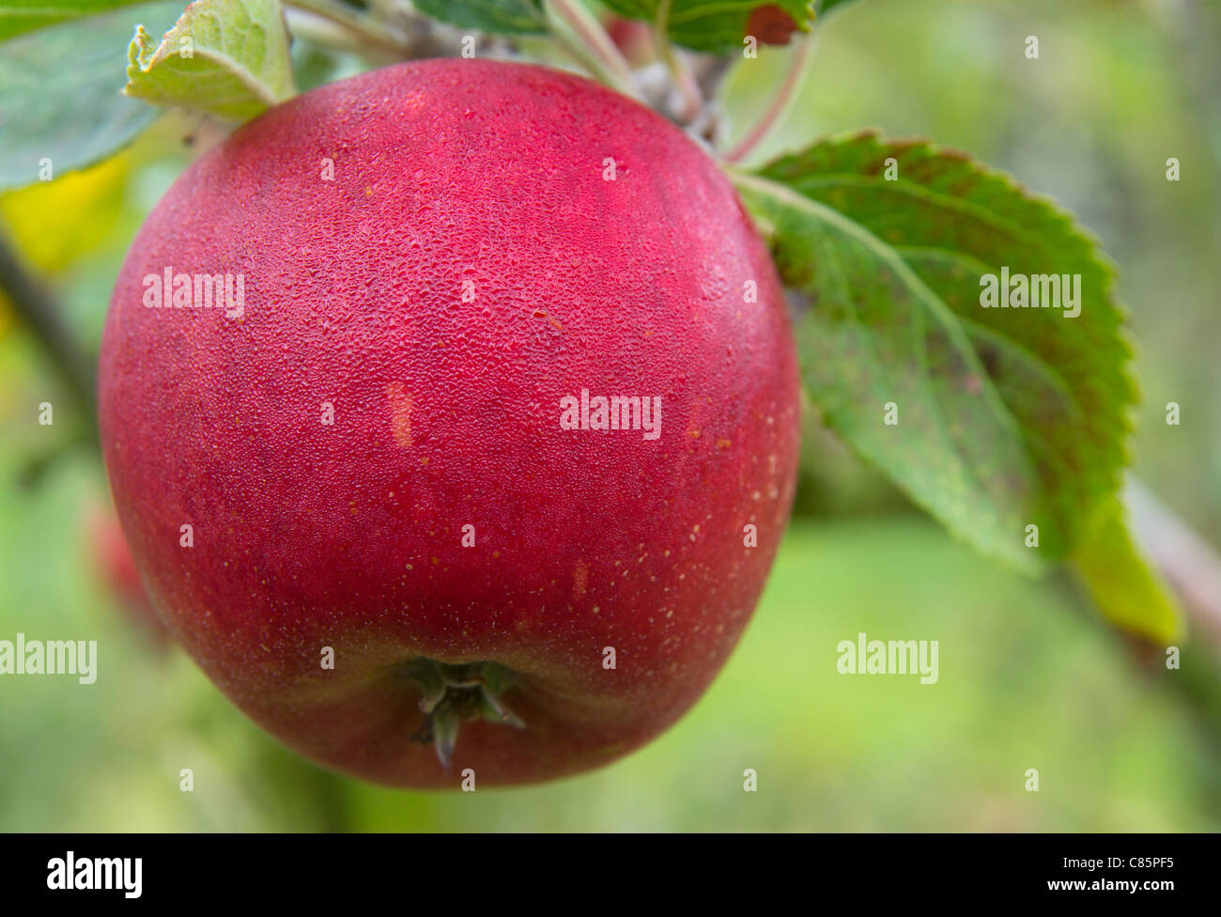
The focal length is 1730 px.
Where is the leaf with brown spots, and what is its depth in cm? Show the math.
Position in the image: (951, 349)
Endpoints: (816, 145), (1087, 529)
Apparent size = √((1087 - 816)² + (529 - 145)²) = 470 px
Physical size ≈ 5.3 cm
Depth = focal length · physical size / apparent size = 1730 · 5.3 / 470 = 19.5 cm
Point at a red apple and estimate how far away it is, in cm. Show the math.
Position in the image: (452, 422)
Endpoints: (418, 65), (491, 783)
Apparent size = √((491 - 418)² + (783 - 65)²) = 722 px
Physical size ≈ 7.0 cm
Depth = focal length · physical size / apparent size = 1730 · 7.0 / 722 = 16.8 cm
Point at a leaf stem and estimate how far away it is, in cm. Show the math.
Position in the image: (777, 101)
Endpoints: (737, 162), (814, 39)
Apparent size = √((814 - 737)² + (162 - 39)²) = 145 px
Physical size ≈ 1.7 cm
Depth = focal length · physical size / apparent size = 1730 · 1.7 / 145 = 20.3 cm
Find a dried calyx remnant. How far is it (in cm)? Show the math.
Position in the image: (458, 700)
Endpoints: (411, 737), (512, 677)
Apparent size = √((512 - 411)² + (737 - 677)²) = 117 px
Physical size ≈ 1.2 cm
Depth = focal length · physical size / apparent size = 1730 · 1.2 / 117 = 17.7 cm
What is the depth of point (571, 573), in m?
0.165
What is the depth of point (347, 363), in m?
0.161
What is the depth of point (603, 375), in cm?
16.2
